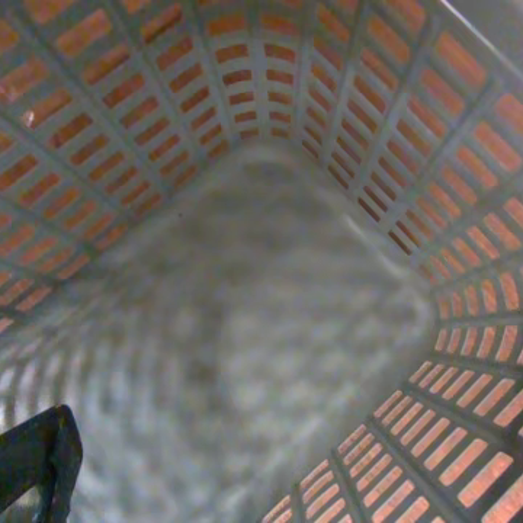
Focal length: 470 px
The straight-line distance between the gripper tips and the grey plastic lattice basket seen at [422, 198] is 22.4 centimetres.
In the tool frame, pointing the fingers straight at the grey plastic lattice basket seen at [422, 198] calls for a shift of 6.7 centimetres to the right and 2.1 centimetres down.
